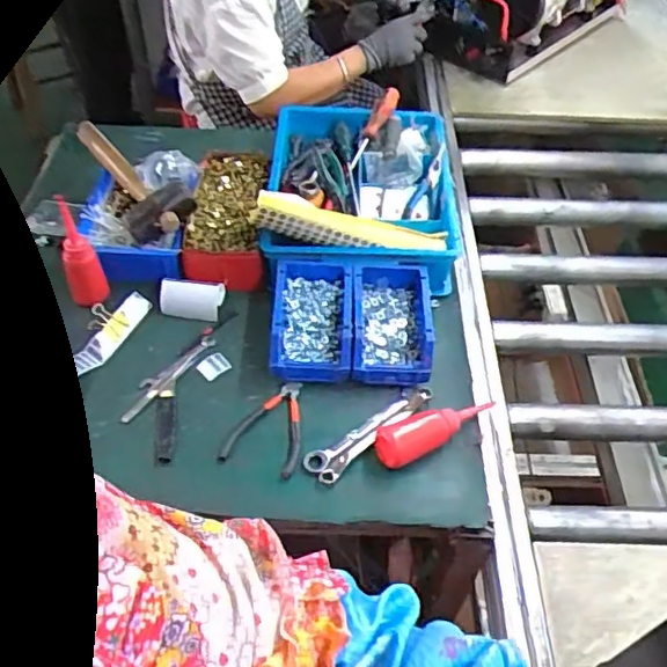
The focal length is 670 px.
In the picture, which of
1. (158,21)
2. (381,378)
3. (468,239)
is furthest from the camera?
(158,21)

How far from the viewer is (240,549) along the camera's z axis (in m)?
0.330

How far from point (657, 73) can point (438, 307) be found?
2.914 ft

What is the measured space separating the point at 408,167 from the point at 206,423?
1.749ft

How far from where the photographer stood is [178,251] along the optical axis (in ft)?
2.982

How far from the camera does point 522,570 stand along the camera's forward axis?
2.406ft

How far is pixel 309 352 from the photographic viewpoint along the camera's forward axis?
0.852 metres

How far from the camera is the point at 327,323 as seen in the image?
2.883ft

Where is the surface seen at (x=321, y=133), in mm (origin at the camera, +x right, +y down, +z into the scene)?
(-20, -331, 1106)

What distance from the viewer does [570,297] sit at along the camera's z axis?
1308 millimetres

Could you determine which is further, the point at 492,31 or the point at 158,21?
the point at 158,21

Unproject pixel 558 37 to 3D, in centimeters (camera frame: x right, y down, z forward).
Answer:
(48.3, -63.5, 143.1)

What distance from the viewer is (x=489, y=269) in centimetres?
108.0

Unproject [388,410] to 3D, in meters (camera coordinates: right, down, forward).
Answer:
(0.068, 0.095, 0.827)

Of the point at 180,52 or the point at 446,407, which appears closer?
the point at 446,407

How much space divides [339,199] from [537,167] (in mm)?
474

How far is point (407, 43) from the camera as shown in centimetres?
136.1

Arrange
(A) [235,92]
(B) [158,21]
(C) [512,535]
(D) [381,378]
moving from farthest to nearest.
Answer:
(B) [158,21] → (A) [235,92] → (D) [381,378] → (C) [512,535]

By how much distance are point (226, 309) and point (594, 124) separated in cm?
88.9

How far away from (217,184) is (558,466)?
0.732 meters

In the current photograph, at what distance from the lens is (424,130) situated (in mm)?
1109

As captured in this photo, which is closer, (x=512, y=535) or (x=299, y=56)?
(x=512, y=535)

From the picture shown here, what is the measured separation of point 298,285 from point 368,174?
296 millimetres
